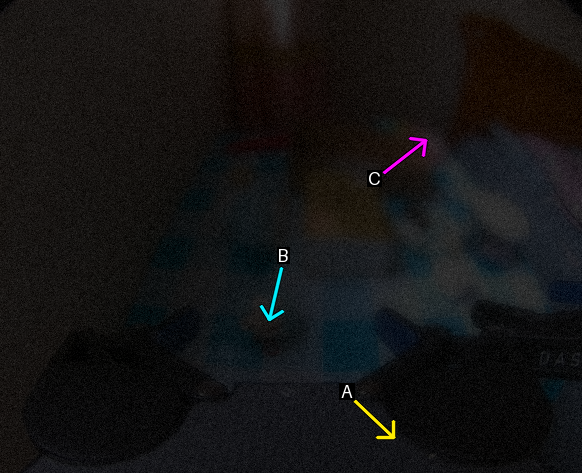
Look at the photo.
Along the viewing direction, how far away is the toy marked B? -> 228 mm
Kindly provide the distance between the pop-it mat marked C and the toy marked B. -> 596 mm
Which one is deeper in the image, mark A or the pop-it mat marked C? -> the pop-it mat marked C
